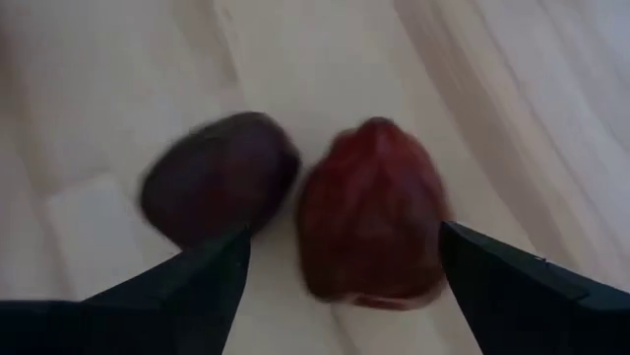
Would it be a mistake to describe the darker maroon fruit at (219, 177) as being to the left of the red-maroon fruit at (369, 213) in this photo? no
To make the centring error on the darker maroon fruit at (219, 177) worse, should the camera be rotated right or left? right
